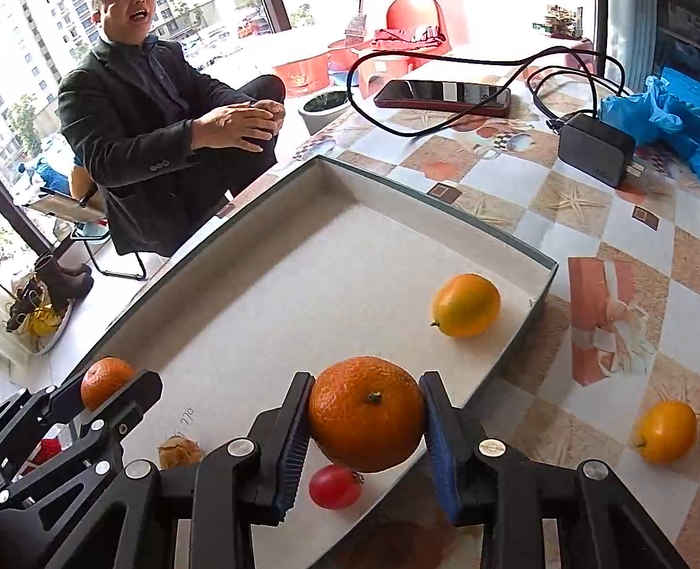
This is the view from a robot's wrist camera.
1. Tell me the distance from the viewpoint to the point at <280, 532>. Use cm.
14.3
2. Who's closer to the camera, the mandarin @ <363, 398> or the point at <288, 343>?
mandarin @ <363, 398>
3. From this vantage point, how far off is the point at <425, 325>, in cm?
19.8
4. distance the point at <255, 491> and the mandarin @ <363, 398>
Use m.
0.040
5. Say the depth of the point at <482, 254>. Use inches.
8.2
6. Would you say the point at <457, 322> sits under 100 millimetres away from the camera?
No.
